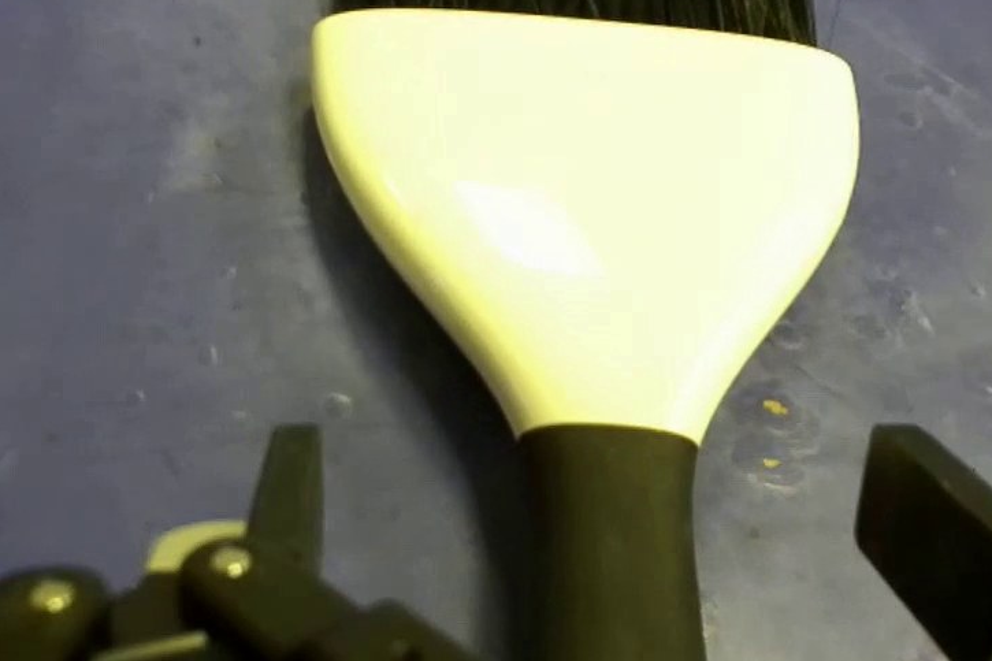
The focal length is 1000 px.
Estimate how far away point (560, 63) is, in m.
0.25
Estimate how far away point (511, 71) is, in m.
0.25
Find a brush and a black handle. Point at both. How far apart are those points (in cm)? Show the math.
Brush: pixel (589, 114), depth ≈ 24.5 cm
Black handle: pixel (606, 472), depth ≈ 19.4 cm
Gap across the image ≈ 8.2 cm
Depth gap = 24.5 - 19.4 = 5.1 cm
Total distance = √(gap across the image² + depth gap²) = √(8.2² + 5.1²) = 9.7 cm
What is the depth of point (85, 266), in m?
0.25
